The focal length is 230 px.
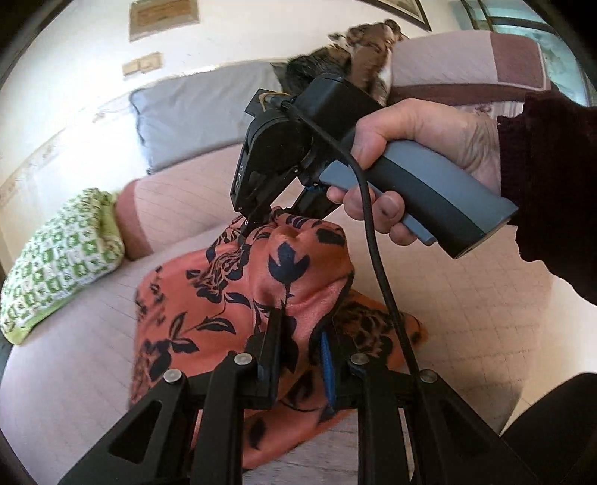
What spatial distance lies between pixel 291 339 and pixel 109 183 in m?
0.97

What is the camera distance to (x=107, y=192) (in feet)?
1.98

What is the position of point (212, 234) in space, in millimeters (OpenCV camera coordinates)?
(-226, -56, 570)

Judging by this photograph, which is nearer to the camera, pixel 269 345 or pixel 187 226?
pixel 269 345

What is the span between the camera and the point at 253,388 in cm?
6.9

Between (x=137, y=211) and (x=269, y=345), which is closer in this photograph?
(x=269, y=345)

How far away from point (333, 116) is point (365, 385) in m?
0.15

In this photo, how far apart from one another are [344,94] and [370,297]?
8.97 inches

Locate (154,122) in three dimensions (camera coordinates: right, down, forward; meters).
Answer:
(-0.501, -0.464, 0.576)

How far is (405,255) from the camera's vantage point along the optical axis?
0.33 meters

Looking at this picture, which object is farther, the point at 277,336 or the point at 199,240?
the point at 199,240

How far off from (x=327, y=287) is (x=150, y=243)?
636 millimetres

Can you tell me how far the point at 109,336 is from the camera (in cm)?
26.2

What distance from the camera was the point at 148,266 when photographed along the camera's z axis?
46.8 cm

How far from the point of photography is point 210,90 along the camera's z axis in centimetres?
63.2

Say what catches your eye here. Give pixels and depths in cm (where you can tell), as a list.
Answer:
- cat (358, 49)
- grey cushion (194, 116): 63.1 cm
- pale quilted seat (75, 373)

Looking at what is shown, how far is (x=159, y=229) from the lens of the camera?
56.8cm

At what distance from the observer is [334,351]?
3.40 inches
